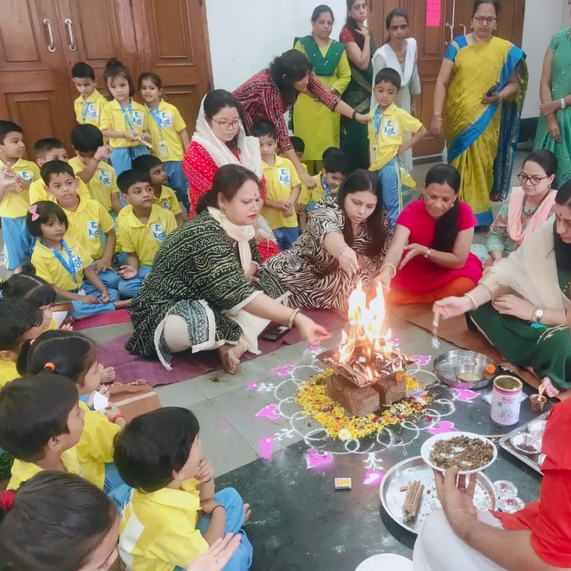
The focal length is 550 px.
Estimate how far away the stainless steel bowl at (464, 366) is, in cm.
318.0
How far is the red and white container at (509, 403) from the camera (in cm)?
262.3
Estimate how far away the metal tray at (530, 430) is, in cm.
241.2
